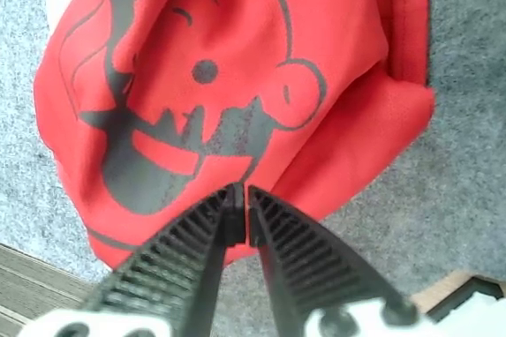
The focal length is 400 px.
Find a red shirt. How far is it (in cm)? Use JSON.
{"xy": [224, 63], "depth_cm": 15.0}
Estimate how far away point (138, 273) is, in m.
0.088
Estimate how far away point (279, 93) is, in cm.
15.1
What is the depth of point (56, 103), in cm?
17.8
